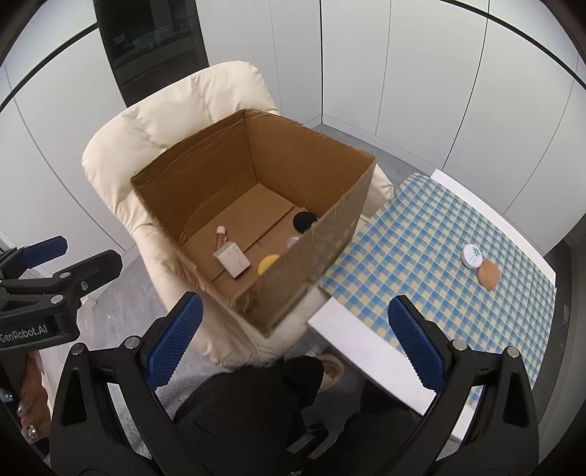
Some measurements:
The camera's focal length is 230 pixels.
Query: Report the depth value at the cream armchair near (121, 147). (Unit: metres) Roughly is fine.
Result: The camera is 0.36 metres from the cream armchair near (121, 147).
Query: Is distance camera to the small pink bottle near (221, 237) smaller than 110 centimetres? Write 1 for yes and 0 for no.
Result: 1
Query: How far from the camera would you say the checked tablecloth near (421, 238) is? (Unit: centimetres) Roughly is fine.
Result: Around 42 centimetres.
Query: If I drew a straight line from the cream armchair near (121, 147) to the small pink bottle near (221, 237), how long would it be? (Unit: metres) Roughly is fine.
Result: The distance is about 0.31 metres.
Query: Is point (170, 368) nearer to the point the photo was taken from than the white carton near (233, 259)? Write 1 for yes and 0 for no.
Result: 1
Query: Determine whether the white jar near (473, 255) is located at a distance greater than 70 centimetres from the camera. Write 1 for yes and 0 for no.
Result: 0
